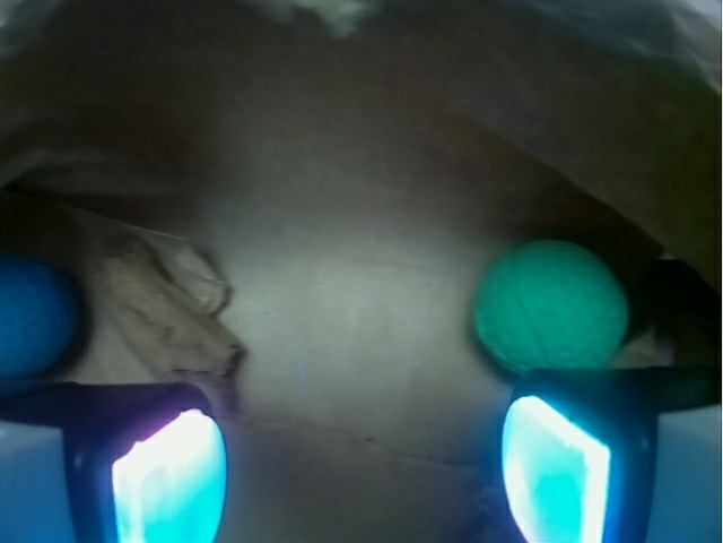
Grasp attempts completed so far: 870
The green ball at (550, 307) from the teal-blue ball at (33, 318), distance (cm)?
14.6 centimetres
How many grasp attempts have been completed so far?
870 grasp attempts
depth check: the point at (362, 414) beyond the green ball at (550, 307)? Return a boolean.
true
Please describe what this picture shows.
The picture shows a dimly lit, brownish surface with a green ball on the right, a blue ball partly in view at the left edge, some crumpled brown material, and two brightly glowing gripper fingers at the bottom.
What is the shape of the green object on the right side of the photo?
Round, like a sphere
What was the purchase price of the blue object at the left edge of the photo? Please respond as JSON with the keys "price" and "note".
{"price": null, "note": "The purchase price cannot be determined from the photo."}
